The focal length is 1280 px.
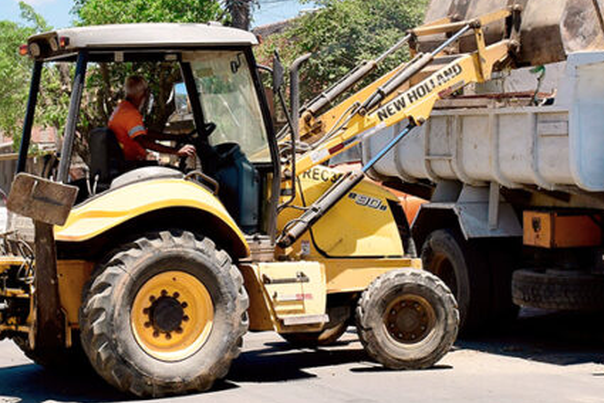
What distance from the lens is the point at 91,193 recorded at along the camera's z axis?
10.6 metres

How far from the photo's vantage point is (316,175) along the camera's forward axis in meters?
11.8

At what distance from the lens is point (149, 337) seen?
32.4 feet

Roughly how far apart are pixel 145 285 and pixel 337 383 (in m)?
1.87

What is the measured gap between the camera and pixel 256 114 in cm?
1096

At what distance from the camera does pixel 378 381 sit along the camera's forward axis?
34.9ft

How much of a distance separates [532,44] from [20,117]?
27.6 metres

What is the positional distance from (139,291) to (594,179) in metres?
4.53

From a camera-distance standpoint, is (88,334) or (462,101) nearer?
(88,334)

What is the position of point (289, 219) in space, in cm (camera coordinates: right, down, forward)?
(-11, 15, 1125)

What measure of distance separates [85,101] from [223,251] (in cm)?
170

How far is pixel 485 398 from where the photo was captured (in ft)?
32.2

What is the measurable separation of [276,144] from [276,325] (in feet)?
4.97

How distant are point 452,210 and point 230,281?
4.49 m

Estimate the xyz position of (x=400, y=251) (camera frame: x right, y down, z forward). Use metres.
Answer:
(0.89, 0.46, 11.71)

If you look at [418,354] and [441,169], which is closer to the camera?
[418,354]

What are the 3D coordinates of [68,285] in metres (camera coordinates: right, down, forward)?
(-1.81, 0.65, 10.10)

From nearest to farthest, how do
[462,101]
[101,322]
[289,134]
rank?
[101,322], [289,134], [462,101]

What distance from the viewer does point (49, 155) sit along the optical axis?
1144 centimetres

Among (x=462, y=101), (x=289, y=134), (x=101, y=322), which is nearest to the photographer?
(x=101, y=322)

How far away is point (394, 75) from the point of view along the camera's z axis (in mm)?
12873

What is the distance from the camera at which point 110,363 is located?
31.7 feet

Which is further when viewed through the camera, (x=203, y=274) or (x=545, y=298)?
(x=545, y=298)
